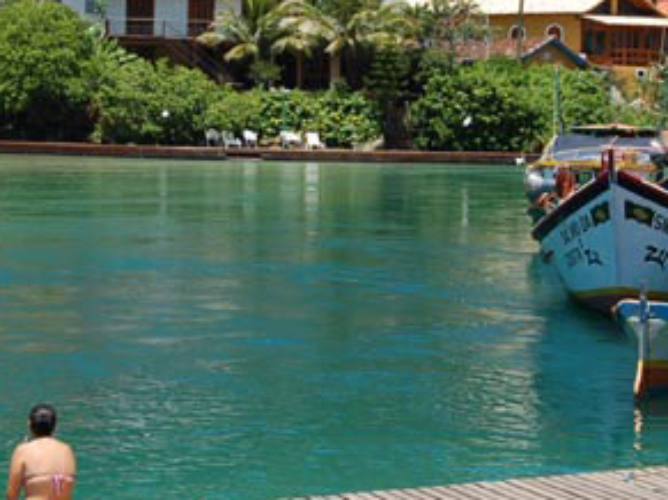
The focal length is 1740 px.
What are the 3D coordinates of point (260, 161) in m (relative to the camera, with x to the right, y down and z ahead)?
(-2.78, -3.35, 65.94)

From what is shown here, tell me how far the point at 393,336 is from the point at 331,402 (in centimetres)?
540

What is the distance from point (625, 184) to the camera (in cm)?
2813

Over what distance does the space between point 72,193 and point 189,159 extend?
16101 millimetres

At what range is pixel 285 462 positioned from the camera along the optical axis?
19.3 m

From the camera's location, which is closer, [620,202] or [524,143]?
[620,202]

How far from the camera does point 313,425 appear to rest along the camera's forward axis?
21.2 meters

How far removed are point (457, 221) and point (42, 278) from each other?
50.9 feet

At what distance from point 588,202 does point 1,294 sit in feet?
34.1

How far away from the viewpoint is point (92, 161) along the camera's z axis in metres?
63.9

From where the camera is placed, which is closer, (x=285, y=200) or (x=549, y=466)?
(x=549, y=466)

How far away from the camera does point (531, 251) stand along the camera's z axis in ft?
129

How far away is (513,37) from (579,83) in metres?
6.51

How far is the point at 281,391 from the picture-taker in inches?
915

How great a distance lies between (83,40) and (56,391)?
47.5m

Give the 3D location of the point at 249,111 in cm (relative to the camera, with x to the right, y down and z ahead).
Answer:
(-340, -556, 6959)

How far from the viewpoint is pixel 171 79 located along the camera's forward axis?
69.2 metres

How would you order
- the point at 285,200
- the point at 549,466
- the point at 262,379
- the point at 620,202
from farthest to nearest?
the point at 285,200, the point at 620,202, the point at 262,379, the point at 549,466

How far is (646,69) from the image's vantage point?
75.7m

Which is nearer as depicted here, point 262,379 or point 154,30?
point 262,379

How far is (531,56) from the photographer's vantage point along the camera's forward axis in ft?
240

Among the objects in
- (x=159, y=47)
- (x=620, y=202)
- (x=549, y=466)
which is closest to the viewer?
(x=549, y=466)

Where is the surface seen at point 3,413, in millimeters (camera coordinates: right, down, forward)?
(-4049, 2013, 21289)
